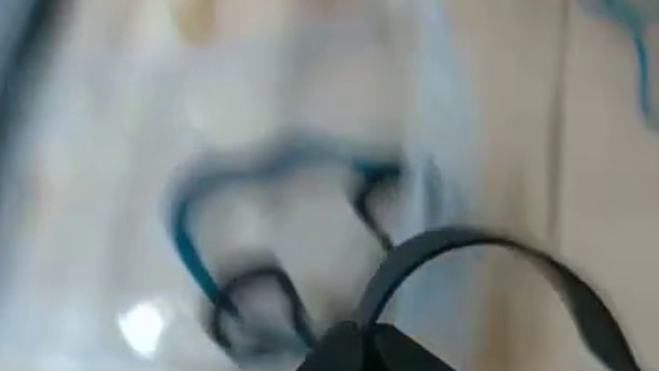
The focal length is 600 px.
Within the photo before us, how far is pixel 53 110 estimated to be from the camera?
420mm

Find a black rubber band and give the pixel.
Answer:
[602, 332]

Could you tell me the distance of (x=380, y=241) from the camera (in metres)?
0.248

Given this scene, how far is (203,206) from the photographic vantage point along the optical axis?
304 millimetres

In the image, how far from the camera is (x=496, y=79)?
25.4 cm

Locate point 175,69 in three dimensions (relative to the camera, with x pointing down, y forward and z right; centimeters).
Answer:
(-6.8, 36.7, -9.2)

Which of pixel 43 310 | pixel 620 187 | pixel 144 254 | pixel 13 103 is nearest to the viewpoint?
pixel 620 187

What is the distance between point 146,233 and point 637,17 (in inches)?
9.78

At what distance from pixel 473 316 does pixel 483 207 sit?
0.139 feet

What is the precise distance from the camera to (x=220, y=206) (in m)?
0.299

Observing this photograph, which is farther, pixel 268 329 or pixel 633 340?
pixel 268 329

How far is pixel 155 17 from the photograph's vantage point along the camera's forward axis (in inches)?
15.67

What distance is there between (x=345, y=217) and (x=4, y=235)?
0.260 metres

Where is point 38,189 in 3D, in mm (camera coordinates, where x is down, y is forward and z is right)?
(3, 393, -193)

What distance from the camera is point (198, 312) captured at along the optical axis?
28.3cm

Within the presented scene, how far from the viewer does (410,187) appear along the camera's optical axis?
252mm

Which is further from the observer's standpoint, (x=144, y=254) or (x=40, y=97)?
(x=40, y=97)

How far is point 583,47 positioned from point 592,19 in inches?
0.48
